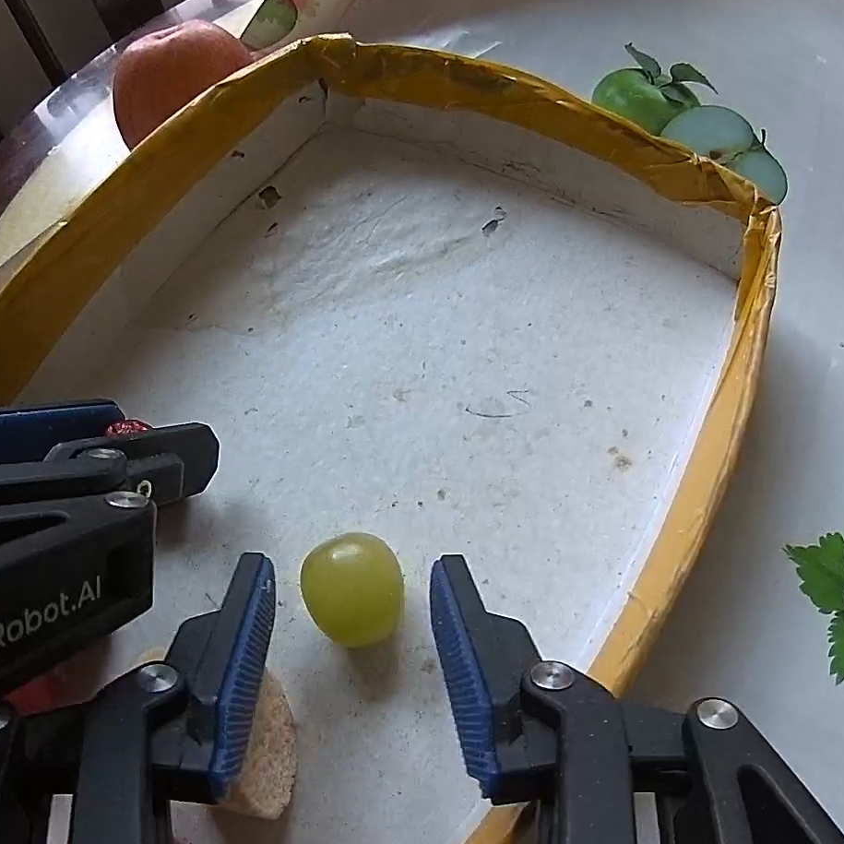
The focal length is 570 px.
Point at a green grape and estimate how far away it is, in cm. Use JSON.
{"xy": [354, 588], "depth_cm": 11.9}
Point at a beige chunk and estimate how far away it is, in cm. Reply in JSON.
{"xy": [265, 749], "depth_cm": 10.6}
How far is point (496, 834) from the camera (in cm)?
7.9
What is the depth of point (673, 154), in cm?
14.1
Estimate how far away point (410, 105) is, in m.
0.19
